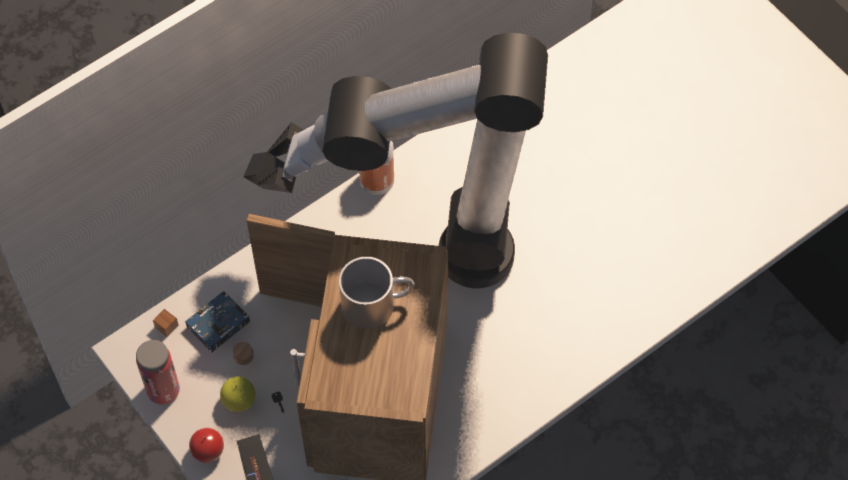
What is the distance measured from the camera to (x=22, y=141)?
3352mm

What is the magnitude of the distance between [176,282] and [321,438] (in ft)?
3.671

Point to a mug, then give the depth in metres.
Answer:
(369, 292), 3.095 metres

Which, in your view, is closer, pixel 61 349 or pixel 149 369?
pixel 149 369

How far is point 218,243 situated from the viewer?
13.509 ft

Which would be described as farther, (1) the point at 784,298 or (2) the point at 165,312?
(1) the point at 784,298

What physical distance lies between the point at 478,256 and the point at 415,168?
295 mm

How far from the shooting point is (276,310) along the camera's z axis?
3397 millimetres

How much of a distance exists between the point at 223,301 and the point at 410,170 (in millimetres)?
452

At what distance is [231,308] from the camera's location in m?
3.372

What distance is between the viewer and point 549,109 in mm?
3606

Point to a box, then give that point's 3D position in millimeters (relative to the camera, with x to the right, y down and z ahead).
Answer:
(217,321), at (-377, 149, 3359)

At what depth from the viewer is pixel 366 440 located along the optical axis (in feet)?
10.117

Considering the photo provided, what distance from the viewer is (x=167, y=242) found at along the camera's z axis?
396.6 centimetres

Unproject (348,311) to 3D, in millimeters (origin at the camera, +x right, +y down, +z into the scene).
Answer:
(-124, 118, 3034)

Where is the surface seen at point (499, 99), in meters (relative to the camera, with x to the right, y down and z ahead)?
(0.118, -0.219, 2.871)

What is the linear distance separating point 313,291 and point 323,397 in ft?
1.248

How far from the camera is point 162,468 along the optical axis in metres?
4.171
